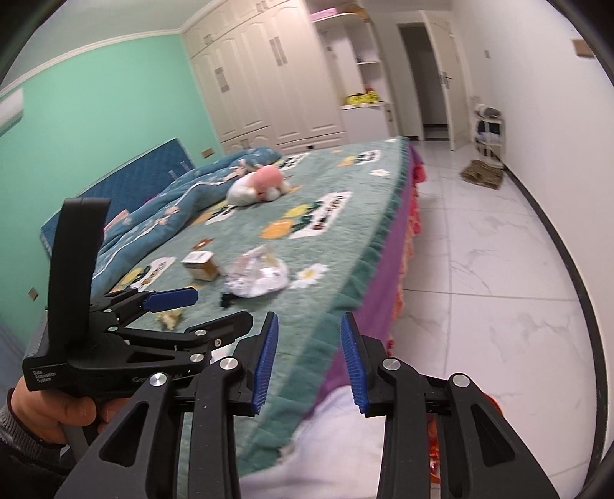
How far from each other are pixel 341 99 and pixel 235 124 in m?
1.284

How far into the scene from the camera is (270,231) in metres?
0.653

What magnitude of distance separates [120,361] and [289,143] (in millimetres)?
2609

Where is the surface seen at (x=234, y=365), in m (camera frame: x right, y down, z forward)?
(-0.026, 0.037, 0.076)

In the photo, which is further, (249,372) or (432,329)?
(432,329)

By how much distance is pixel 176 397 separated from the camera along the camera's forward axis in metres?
0.063

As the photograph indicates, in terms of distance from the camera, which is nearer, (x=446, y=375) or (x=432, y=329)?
(x=446, y=375)

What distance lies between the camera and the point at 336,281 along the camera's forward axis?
0.401 metres

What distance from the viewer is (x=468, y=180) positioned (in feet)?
5.447

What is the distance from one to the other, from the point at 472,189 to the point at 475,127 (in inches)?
75.74

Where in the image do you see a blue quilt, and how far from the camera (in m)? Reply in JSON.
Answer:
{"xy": [184, 207], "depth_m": 1.032}

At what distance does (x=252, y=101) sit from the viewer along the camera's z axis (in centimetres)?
213.2

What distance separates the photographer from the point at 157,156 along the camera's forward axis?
6.280ft

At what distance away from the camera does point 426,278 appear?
1.014 m

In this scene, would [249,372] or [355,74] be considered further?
[355,74]

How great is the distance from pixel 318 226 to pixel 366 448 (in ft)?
1.627

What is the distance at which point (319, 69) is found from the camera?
1.668 m

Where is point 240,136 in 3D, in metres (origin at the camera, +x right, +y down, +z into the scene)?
(-0.793, -1.493, 2.513)
